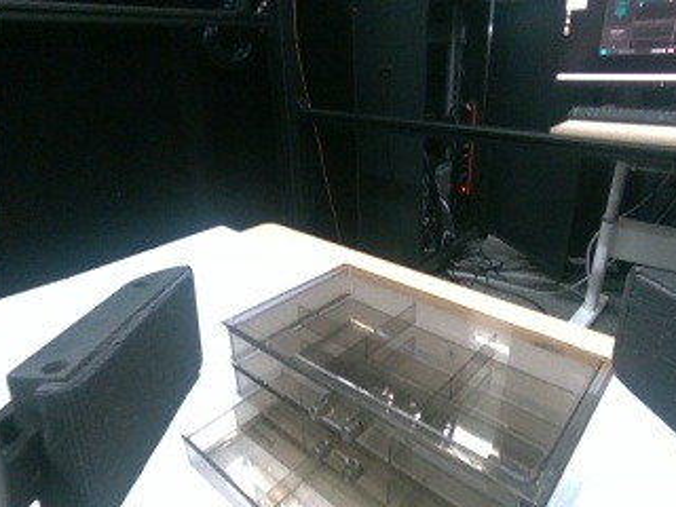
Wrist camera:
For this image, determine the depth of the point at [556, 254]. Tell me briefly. Roughly 1.89m from the viewpoint.
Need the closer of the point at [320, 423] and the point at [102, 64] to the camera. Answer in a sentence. That's the point at [320, 423].
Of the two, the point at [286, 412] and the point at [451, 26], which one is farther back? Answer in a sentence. The point at [451, 26], it's more distant.
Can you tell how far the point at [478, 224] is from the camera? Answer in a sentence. I'd say 2.44m.
